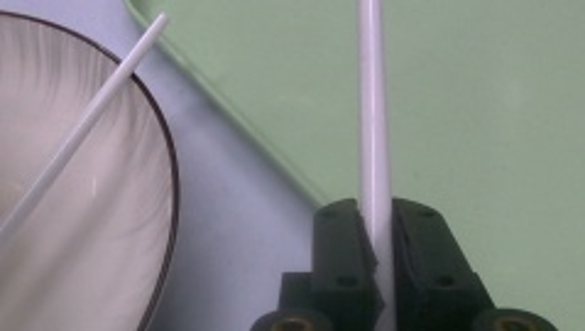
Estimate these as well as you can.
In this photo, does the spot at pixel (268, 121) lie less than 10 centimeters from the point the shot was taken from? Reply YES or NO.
NO
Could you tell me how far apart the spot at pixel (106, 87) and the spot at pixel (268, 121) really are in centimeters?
5.7 centimeters
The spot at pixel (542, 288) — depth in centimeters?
16.3 centimeters
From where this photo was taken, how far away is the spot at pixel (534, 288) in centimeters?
16.3 centimeters
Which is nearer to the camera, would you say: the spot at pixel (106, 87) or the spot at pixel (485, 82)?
the spot at pixel (106, 87)
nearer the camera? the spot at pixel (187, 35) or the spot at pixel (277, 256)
the spot at pixel (277, 256)
